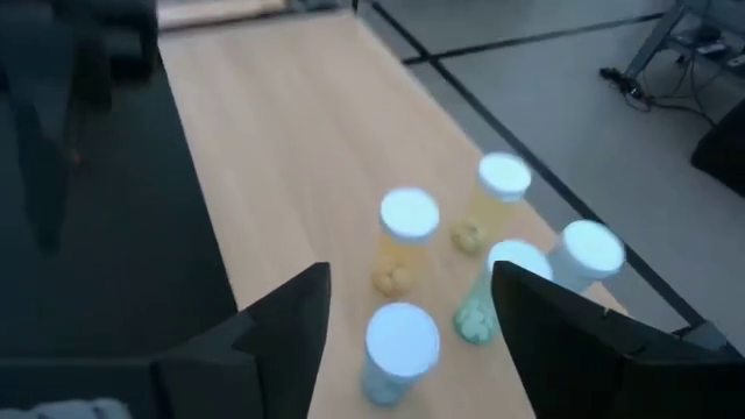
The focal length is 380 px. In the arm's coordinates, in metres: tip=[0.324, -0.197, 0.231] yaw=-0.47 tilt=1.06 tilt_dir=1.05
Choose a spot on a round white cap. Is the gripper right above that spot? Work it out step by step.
Round white cap: at (402, 338)
Going straight down, the gripper lands at: (395, 324)
Error right in the image ≈ 0.002 m
Error up in the image ≈ -0.004 m
Image right, in the arm's axes = (cos(yaw), sin(yaw)) = (cos(-0.47), sin(-0.47)) = (0.892, -0.453)
Image up, in the arm's axes = (-sin(yaw), cos(yaw)) = (0.453, 0.892)
Move = error right × image right + error up × image up = 0.002 × (0.892, -0.453) + (-0.004) × (0.453, 0.892) = (0.000, -0.004) m
Goal = tip + move = (0.324, -0.197) + (0.000, -0.004) = (0.324, -0.201) m
Distance to move = √(0.000² + (-0.004)²) = 0.004 m
Lined up (within 0.02 m)? 0.004 < 0.02, so yes
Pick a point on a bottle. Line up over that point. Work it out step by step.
Bottle: at (503, 182)
Going straight down, the gripper lands at: (395, 324)
Error right in the image ≈ 0.056 m
Error up in the image ≈ 0.075 m
Image right, in the arm's axes = (cos(yaw), sin(yaw)) = (cos(-0.47), sin(-0.47)) = (0.892, -0.453)
Image up, in the arm's axes = (-sin(yaw), cos(yaw)) = (0.453, 0.892)
Move = error right × image right + error up × image up = 0.056 × (0.892, -0.453) + 0.075 × (0.453, 0.892) = (0.084, 0.042) m
Goal = tip + move = (0.324, -0.197) + (0.084, 0.042) = (0.408, -0.155) m
Distance to move = √(0.084² + 0.042²) = 0.094 m
Lined up before the move (within 0.02 m)? 0.094 ≥ 0.02, so no
